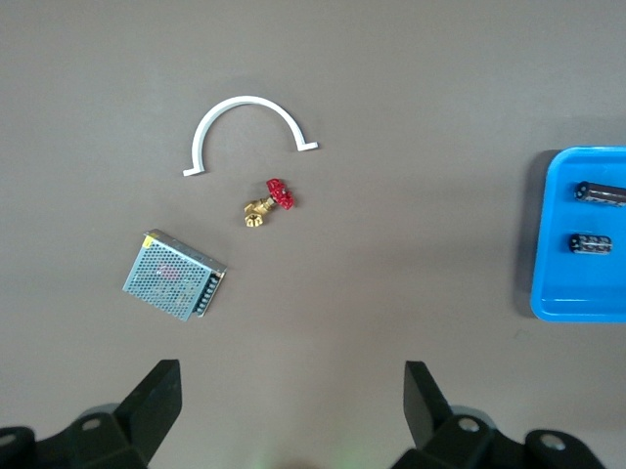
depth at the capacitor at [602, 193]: 21.1 inches
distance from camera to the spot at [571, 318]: 22.8 inches
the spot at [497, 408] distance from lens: 25.7 inches
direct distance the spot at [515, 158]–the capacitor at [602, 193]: 5.0 inches
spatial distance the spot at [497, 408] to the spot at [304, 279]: 16.0 inches
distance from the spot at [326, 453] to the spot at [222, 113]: 24.0 inches
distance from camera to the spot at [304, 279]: 24.1 inches
